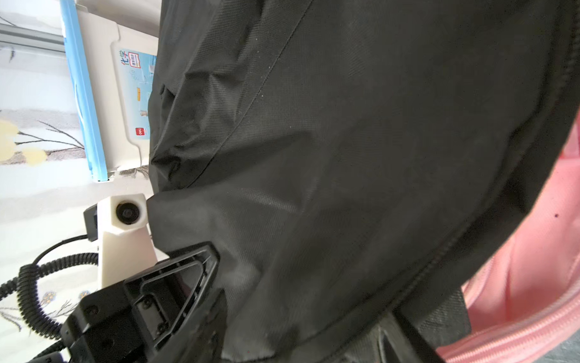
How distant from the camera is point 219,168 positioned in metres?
0.176

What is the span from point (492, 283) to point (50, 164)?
2.889 ft

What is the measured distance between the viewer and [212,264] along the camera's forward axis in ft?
0.524

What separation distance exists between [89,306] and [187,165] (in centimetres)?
11.8

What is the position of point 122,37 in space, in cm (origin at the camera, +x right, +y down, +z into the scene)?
(-37.5, -30.1, 48.4)

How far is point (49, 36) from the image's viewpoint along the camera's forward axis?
550mm

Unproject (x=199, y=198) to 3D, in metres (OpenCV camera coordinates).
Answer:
(-0.072, 0.013, 0.174)

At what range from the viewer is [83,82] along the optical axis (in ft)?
1.426

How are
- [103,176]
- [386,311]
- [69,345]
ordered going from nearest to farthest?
1. [386,311]
2. [69,345]
3. [103,176]

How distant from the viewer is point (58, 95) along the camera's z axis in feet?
1.932

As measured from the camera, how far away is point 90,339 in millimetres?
148

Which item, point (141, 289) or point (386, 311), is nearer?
point (386, 311)

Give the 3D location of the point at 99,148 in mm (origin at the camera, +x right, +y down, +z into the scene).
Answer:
(-390, -63, 446)

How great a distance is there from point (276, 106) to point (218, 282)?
0.414 feet

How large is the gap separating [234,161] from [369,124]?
102 millimetres

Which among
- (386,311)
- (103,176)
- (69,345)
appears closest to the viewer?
(386,311)

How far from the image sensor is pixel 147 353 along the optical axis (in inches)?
6.42

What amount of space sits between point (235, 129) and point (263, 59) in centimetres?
5.0

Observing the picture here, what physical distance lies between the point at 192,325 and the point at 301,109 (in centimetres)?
11.1

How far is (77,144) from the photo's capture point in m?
0.610

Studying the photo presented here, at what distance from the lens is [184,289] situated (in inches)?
7.19

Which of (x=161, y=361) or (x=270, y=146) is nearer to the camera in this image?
(x=161, y=361)

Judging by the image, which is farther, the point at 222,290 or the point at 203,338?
the point at 222,290
